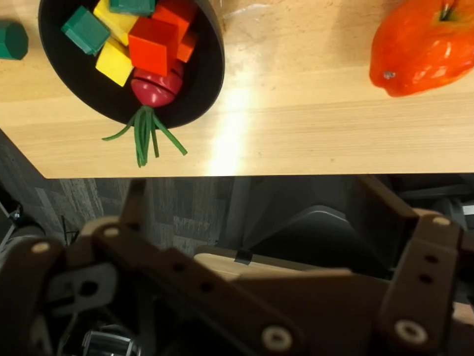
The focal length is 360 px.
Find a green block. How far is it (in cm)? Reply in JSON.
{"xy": [1, 41], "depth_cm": 39.0}
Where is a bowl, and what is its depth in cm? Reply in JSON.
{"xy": [111, 99], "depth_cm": 38.8}
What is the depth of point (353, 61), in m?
0.360
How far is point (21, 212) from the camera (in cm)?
233.7
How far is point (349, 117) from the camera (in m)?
0.411
